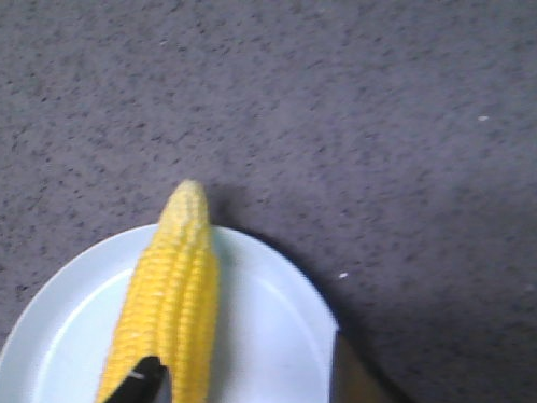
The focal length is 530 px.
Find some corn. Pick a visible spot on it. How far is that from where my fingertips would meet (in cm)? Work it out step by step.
Where the fingertips would meet: pixel (255, 391), depth ≈ 11.7 cm
Corn: pixel (167, 320), depth ≈ 22.0 cm
Forward = object depth − fingertip depth = 22.0 − 11.7 = 10.3 cm
Right of the fingertips ≈ -3.4 cm
Down from the fingertips ≈ -0.1 cm
Distance = √(forward² + right² + down²) = √(10.3² + (-3.4)² + (-0.1)²) = 10.8 cm
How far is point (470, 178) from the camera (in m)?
0.253
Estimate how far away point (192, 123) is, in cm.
29.8
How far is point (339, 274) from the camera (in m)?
0.259
